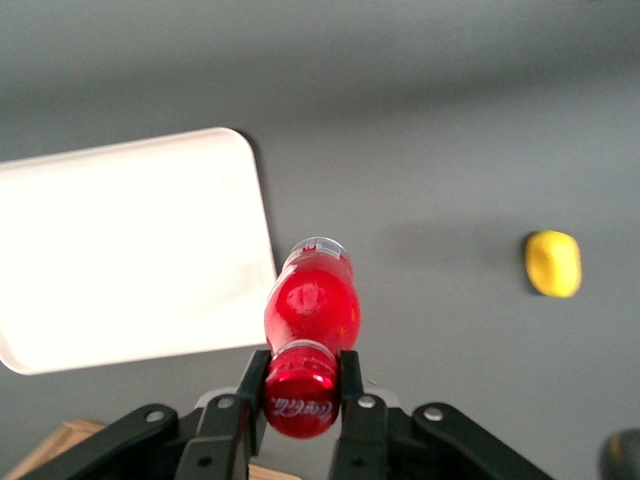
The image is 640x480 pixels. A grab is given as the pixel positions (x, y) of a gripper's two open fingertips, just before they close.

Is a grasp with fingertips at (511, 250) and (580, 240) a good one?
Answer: Yes

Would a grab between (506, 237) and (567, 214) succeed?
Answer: No

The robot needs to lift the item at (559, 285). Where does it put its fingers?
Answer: [[517, 266], [576, 241]]

